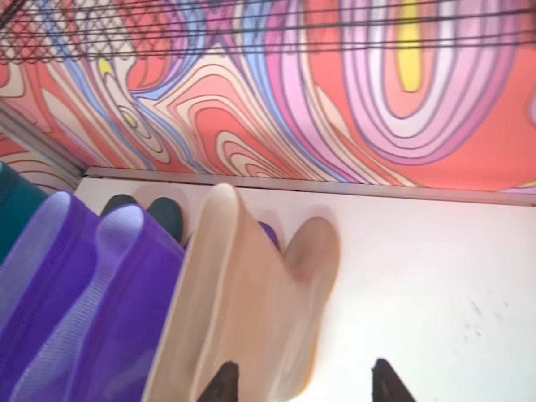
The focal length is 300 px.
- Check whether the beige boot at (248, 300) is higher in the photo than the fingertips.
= yes
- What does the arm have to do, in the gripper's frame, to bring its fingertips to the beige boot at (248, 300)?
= left: 1.8 in, then down: 3.1 in, then forward: 4.6 in
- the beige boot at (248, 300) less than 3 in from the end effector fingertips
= no
